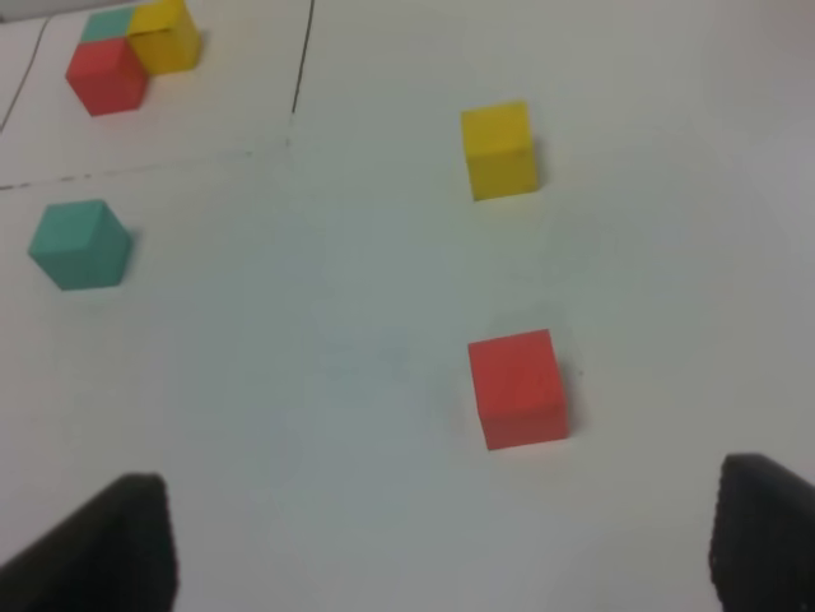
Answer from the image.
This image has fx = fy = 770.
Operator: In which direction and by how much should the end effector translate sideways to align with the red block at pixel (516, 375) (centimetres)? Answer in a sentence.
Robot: The horizontal offset in the image from the tool tip to the red block at pixel (516, 375) is 5.5 centimetres to the right.
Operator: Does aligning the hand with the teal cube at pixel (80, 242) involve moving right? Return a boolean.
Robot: false
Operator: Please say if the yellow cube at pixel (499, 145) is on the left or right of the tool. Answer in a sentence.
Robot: To grasp the yellow cube at pixel (499, 145), the jaws have to slide right.
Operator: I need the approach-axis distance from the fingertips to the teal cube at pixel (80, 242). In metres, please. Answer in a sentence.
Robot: Looking down the gripper's axis, the fingertips are behind the teal cube at pixel (80, 242) by 0.351 metres.
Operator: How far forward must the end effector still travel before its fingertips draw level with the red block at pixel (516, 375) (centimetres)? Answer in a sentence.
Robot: Counting only the direction the gripper points, the red block at pixel (516, 375) is ahead of the jaw tips by 22.7 centimetres.
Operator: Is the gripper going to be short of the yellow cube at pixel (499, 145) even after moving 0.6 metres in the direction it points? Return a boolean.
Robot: false
